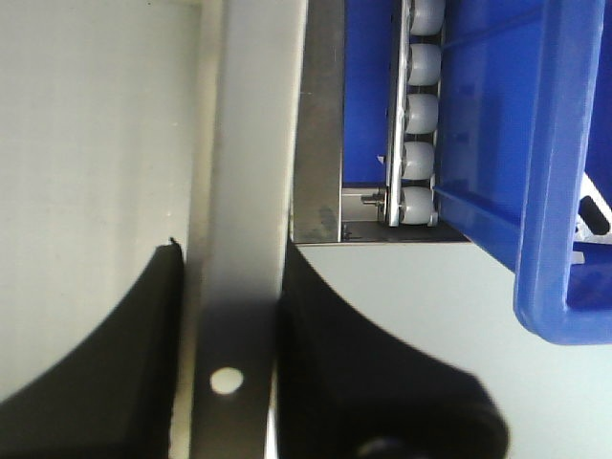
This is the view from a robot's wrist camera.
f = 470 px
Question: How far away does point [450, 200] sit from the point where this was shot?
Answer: 0.328 m.

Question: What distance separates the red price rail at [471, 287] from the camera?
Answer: Red price rail not found.

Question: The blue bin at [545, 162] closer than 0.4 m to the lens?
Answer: Yes.

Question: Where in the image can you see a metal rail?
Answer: [321, 123]

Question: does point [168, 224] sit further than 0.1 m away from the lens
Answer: Yes.

